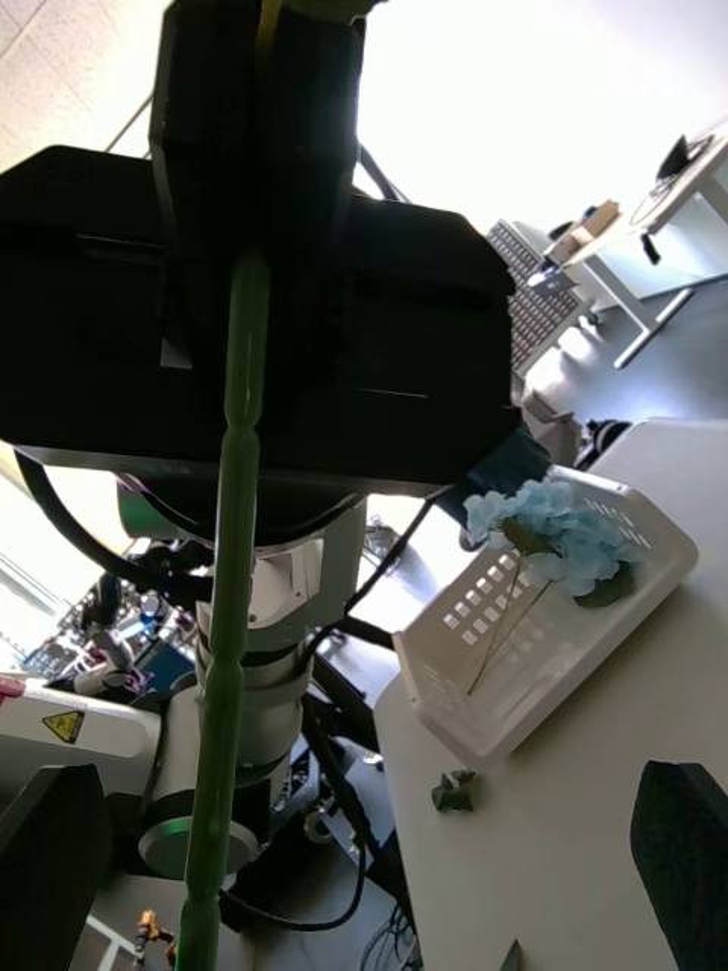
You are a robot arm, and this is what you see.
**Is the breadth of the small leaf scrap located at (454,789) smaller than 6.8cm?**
Yep

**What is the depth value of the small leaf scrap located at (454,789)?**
71.4cm

